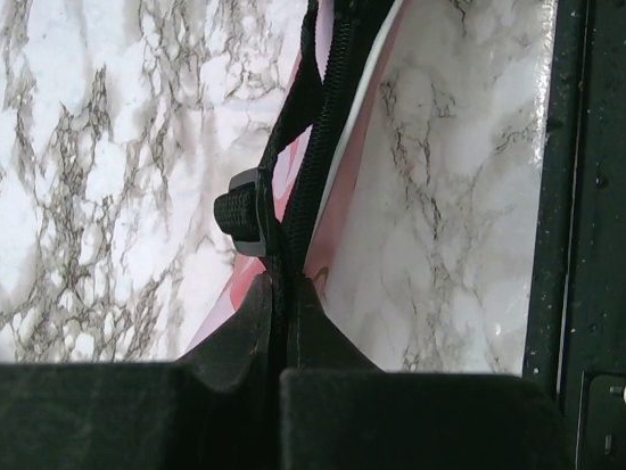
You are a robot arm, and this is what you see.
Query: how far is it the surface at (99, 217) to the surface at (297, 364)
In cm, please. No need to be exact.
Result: around 38 cm
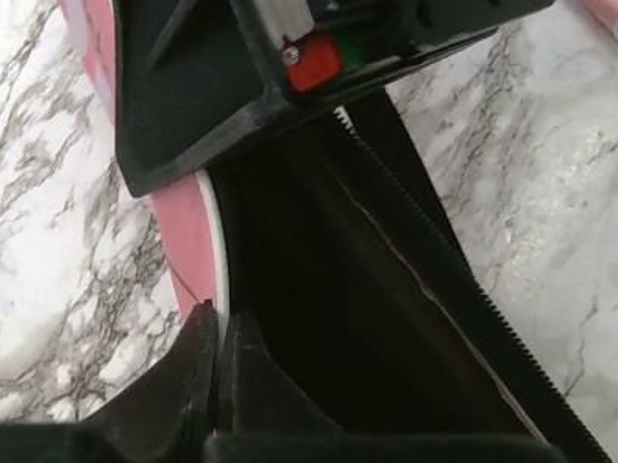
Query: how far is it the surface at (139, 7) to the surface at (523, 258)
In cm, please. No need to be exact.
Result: around 26 cm
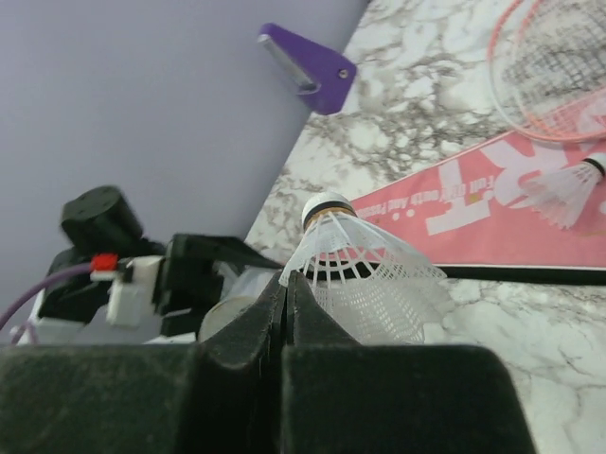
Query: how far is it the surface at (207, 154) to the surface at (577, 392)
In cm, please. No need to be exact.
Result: around 71 cm
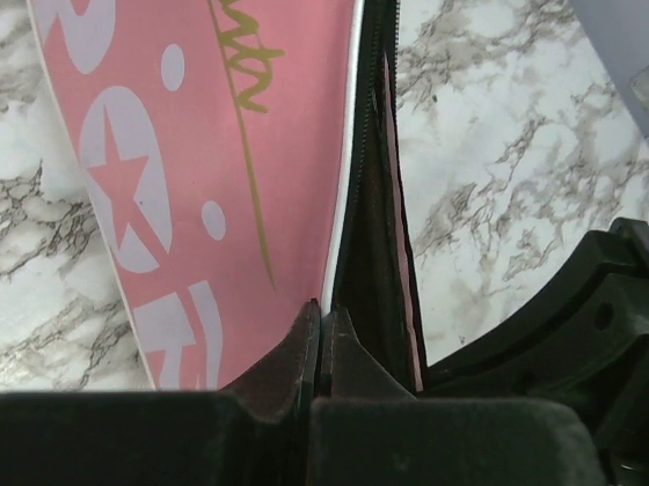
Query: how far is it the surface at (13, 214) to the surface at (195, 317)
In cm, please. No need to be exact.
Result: around 15 cm
